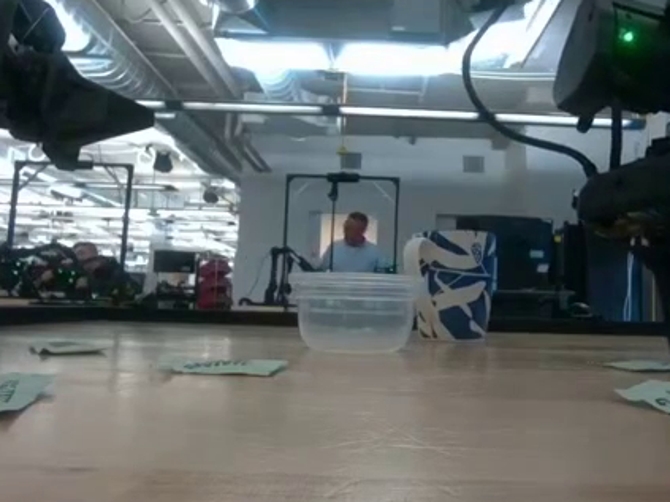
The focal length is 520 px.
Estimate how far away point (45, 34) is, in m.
0.429
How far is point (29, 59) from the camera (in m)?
0.384
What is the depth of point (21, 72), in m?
0.373
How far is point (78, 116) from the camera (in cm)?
40.1
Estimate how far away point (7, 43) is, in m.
0.329
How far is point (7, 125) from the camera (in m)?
0.403
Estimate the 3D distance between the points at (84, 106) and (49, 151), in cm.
9.3
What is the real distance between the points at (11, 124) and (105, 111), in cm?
6.8
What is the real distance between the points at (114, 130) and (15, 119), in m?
0.069
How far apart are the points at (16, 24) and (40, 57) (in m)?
0.054
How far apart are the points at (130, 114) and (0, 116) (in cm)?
8.8
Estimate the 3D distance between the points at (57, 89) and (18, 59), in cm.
4.0
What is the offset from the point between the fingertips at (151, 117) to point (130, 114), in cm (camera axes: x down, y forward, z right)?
0.1, -1.5, -1.0
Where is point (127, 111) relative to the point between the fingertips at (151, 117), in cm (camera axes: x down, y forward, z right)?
-0.1, -1.6, -1.2
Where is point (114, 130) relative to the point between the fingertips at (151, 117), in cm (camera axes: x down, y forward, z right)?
1.2, -0.7, -2.7
